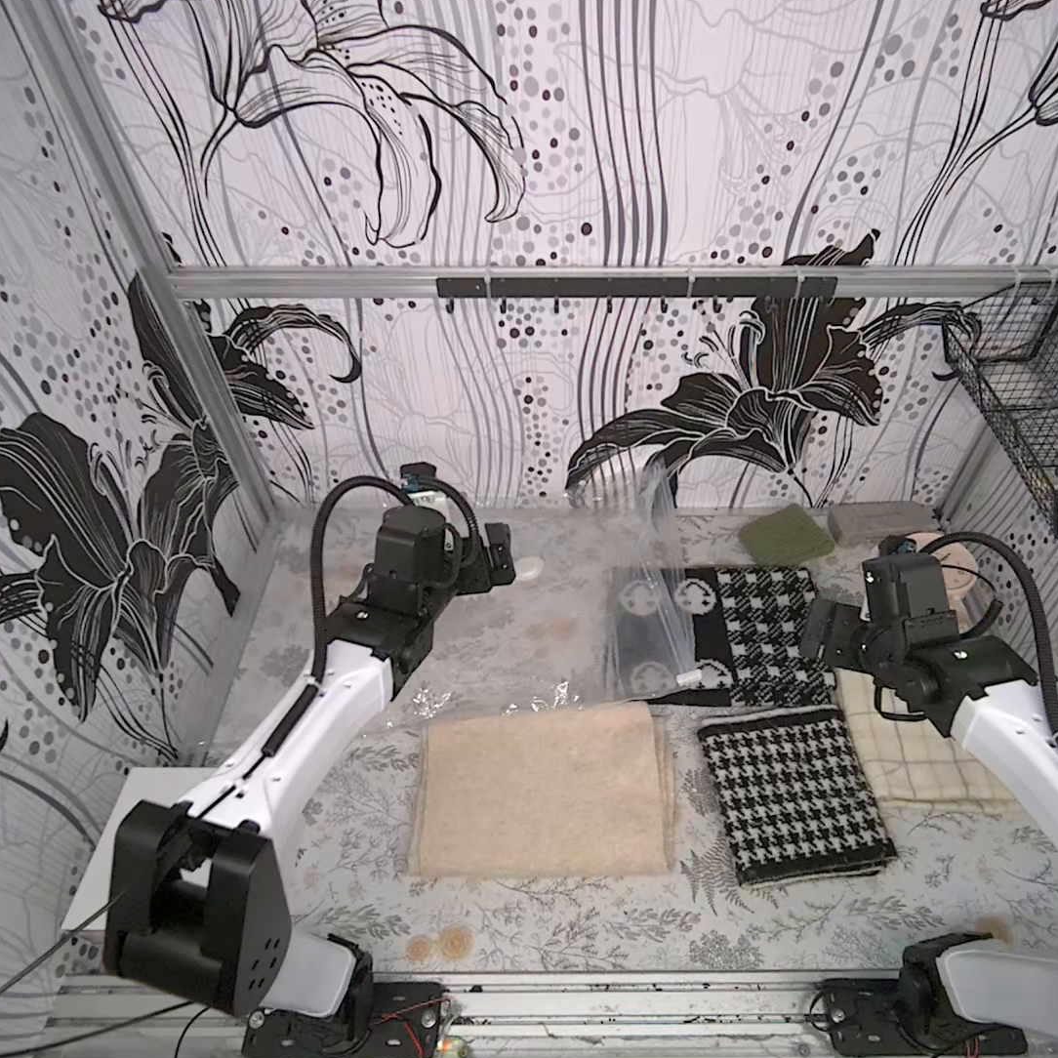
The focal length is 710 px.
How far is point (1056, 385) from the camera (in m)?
0.95
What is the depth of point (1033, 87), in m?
0.79
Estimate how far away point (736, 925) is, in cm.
81.8
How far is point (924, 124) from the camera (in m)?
0.82
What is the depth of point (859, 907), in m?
0.83
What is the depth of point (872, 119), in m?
0.81
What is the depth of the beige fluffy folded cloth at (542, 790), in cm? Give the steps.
True span ≈ 33.0 cm
Edges: (410, 790), (675, 790)
Apparent span = 675 - 410 = 265 px
Depth = focal length * true span / apparent span = 710 * 33.0 / 265 = 88.4 cm
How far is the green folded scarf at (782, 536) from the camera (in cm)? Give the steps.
True span ≈ 14.5 cm
Edges: (739, 543), (826, 529)
Apparent span = sqrt((826 - 739)^2 + (543 - 529)^2) = 88 px
Depth = focal length * true span / apparent span = 710 * 14.5 / 88 = 117.0 cm
